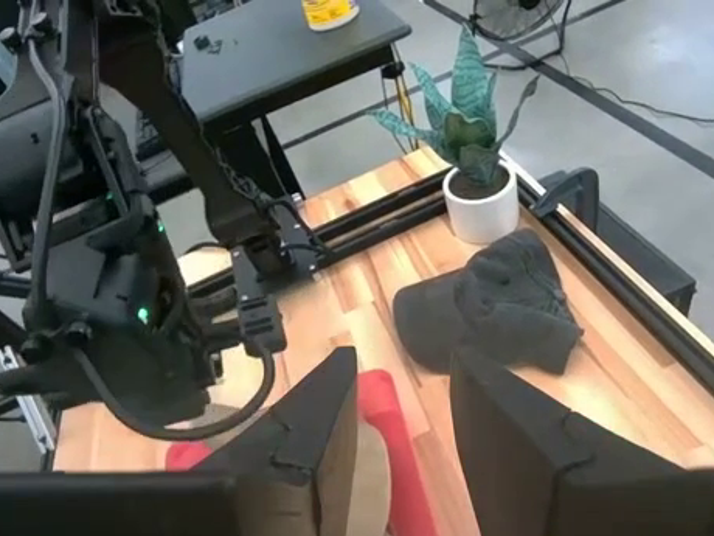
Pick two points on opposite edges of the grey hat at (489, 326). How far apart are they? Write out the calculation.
True size ≈ 19.0 cm
Endpoints: (418, 363), (563, 289)
Size in the image = sqrt((563 - 418)^2 + (363 - 289)^2) = 163 px
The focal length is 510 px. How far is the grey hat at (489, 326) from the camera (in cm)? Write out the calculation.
Depth = focal length * true size / size in the image = 510 * 19.0 / 163 = 59.4 cm
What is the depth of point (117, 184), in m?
0.295
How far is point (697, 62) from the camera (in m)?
2.281
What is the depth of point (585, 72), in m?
2.507
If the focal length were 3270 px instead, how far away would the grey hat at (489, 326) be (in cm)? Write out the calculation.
Depth = focal length * true size / size in the image = 3270 * 19.0 / 163 = 381.2 cm
